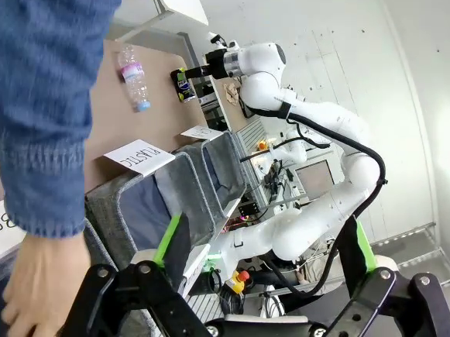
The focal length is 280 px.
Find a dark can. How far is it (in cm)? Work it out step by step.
Position in the image: (186, 93)
Opposite edges: (176, 69), (189, 100)
Size in the image = sqrt((189 - 176)^2 + (100 - 69)^2) = 34 px
Physical size ≈ 11.5 cm
Distance = focal length * physical size / size in the image = 280 * 11.5 / 34 = 94.7 cm
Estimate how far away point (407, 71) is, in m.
2.927
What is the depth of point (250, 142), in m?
2.357
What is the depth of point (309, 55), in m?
3.167
